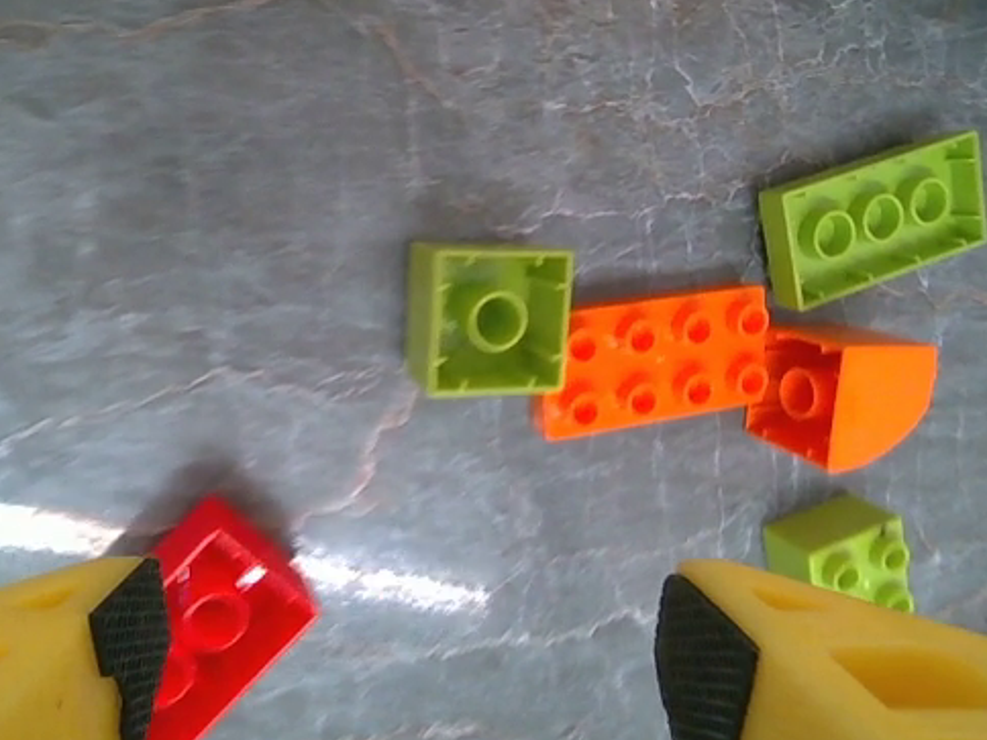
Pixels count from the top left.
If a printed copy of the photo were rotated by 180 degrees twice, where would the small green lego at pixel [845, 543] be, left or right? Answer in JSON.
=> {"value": "right"}
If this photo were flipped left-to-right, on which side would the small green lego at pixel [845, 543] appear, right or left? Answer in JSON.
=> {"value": "left"}
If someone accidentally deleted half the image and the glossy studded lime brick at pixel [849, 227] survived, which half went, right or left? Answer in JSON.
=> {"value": "left"}
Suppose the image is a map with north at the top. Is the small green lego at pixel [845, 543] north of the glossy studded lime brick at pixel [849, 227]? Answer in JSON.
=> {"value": "no"}
